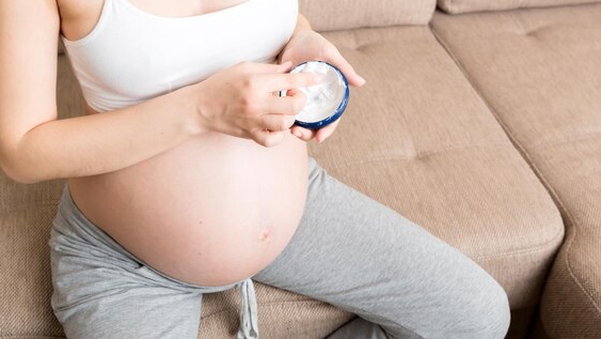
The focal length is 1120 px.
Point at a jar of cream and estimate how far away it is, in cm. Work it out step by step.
Pixel: (321, 95)
Edges: (315, 128), (327, 62)
Size in pixels = √((327 - 315)² + (128 - 62)²) = 67 px
True size ≈ 8.5 cm
Depth = focal length × true size / size in pixels = 1120 × 8.5 / 67 = 142.1 cm
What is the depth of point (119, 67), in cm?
140.6
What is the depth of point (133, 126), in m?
1.406
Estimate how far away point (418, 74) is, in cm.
202.0
